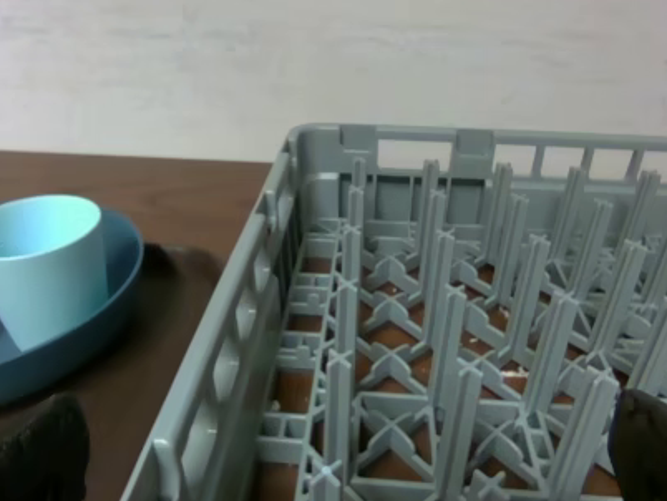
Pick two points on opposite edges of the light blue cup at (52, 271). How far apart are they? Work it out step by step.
Real size ≈ 8.7 cm
Opposite edges: (13, 201), (81, 321)
Apparent size = √((81 − 13)² + (321 − 201)²) = 138 px
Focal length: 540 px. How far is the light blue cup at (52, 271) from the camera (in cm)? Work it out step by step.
Distance from the camera = focal length × real size / apparent size = 540 × 8.7 / 138 = 34.0 cm
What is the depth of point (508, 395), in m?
0.302
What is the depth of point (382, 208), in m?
0.456
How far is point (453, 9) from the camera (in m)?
0.518
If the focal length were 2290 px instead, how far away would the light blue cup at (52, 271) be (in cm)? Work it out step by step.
Distance from the camera = focal length × real size / apparent size = 2290 × 8.7 / 138 = 144.4 cm
